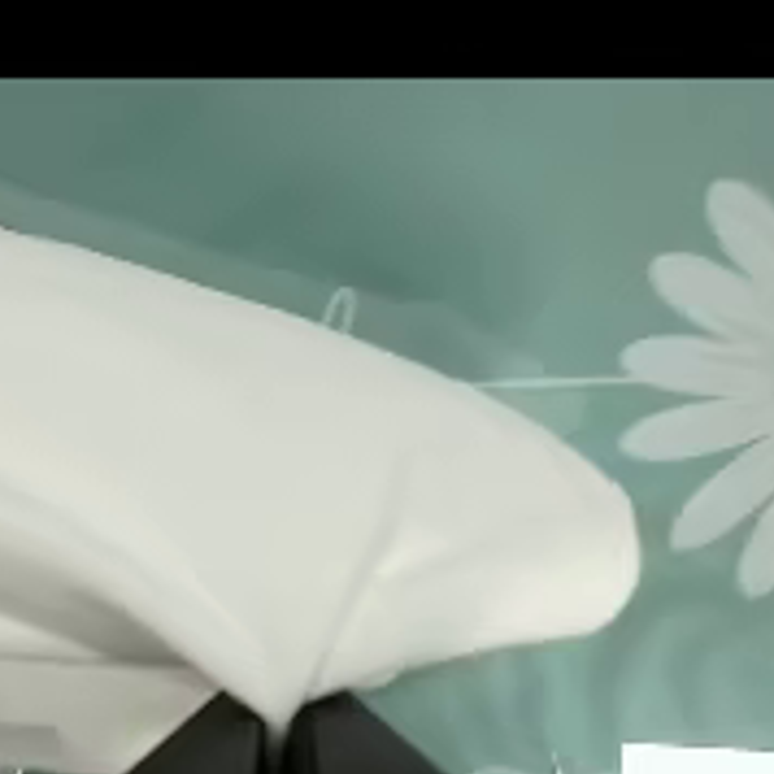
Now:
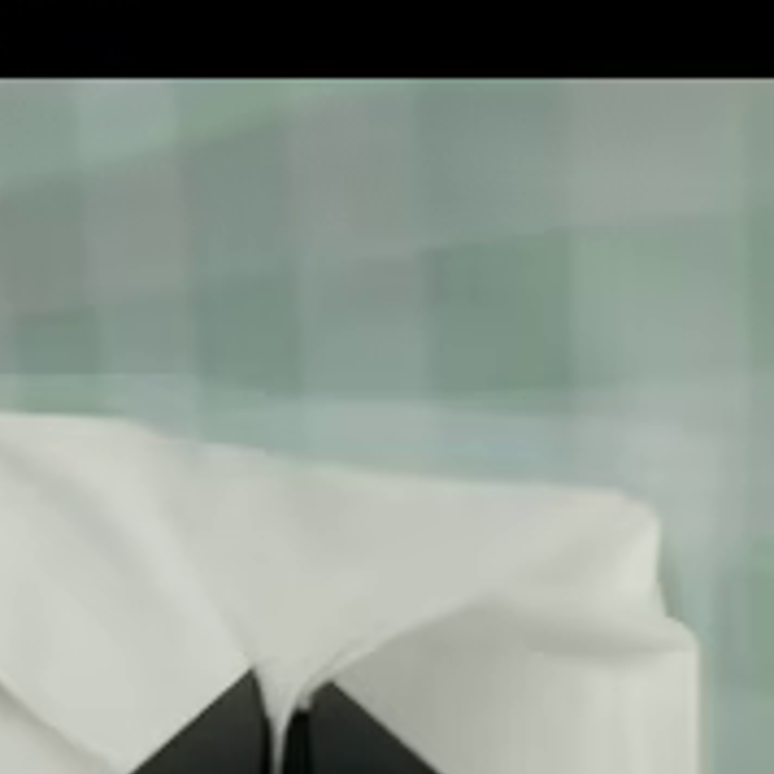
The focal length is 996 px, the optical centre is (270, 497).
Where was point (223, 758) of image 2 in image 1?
on the gripper
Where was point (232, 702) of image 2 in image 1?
on the gripper
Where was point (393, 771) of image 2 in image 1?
on the gripper
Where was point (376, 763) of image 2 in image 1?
on the gripper
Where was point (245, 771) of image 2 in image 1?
on the gripper
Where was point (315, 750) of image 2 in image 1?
on the gripper
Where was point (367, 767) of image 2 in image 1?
on the gripper
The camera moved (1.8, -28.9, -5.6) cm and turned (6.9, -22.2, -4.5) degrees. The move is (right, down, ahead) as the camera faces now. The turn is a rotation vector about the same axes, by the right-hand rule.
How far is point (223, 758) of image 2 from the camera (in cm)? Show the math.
Same point in image 1: it moves with the camera, so can't triangulate
Depth ≈ 14.7 cm
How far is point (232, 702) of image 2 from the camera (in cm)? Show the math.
Same point in image 1: it moves with the camera, so can't triangulate
Depth ≈ 17.2 cm
